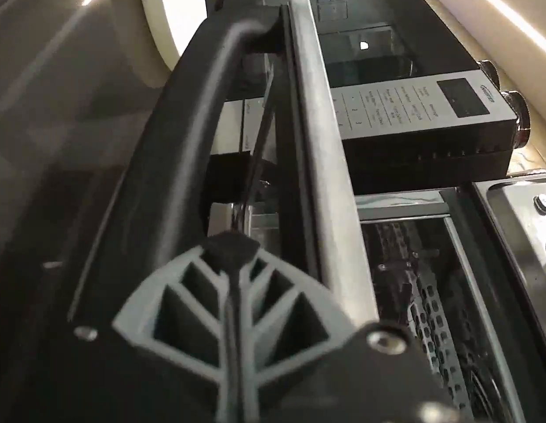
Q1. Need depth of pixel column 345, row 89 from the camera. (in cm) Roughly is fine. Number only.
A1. 43

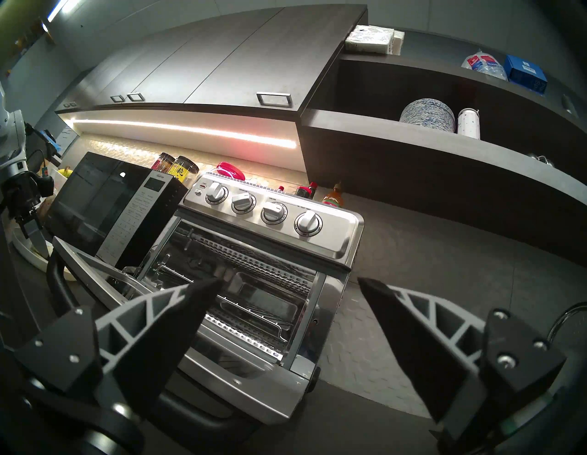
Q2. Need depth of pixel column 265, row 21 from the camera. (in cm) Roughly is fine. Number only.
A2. 98

